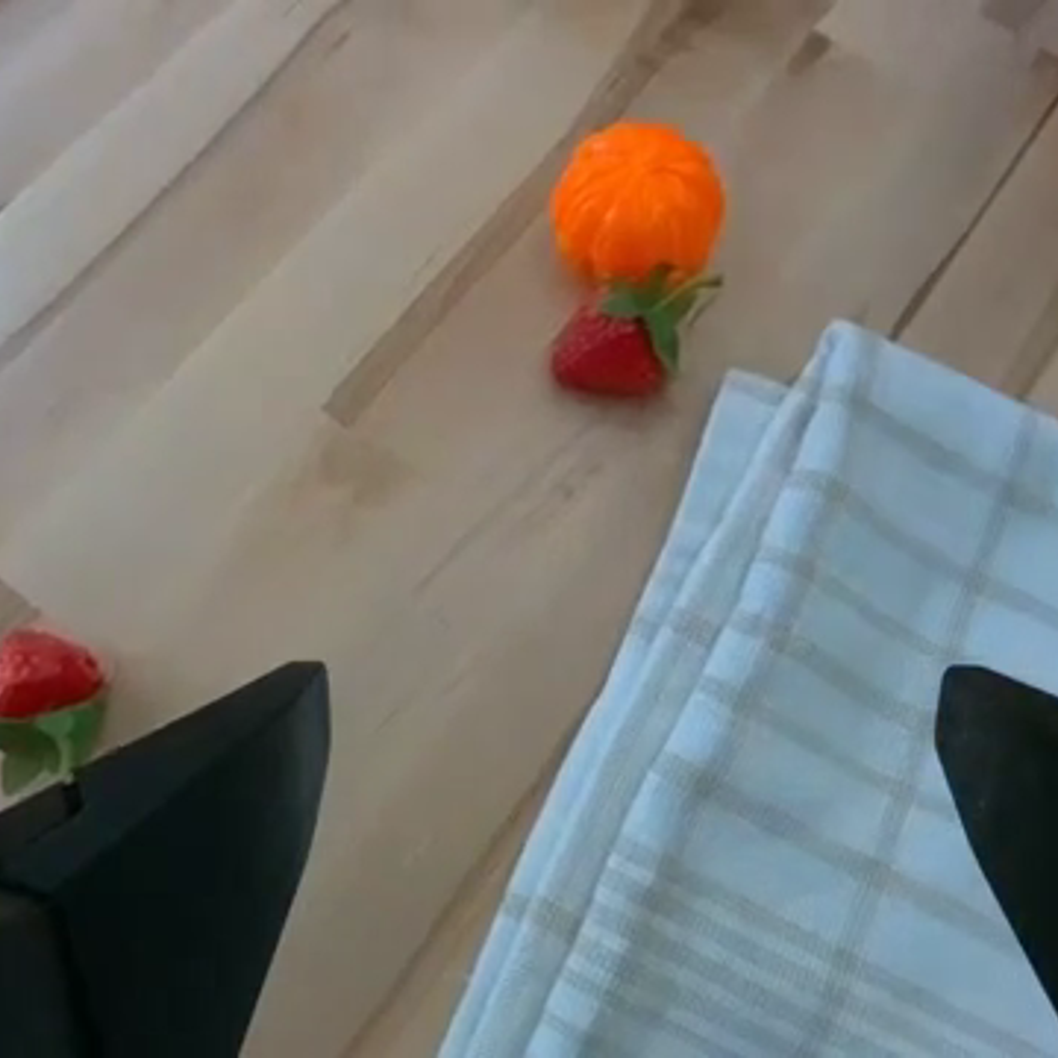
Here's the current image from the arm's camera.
- How broad is the orange toy at pixel x=639, y=204 (centimetres)? Reply in plain English.
- Close to 5.1 centimeters.
- Where along the depth axis is the red strawberry at pixel x=36, y=686, counting from the camera (centimetres)? Reply in plain English.
- The camera is 24.0 centimeters from the red strawberry at pixel x=36, y=686.
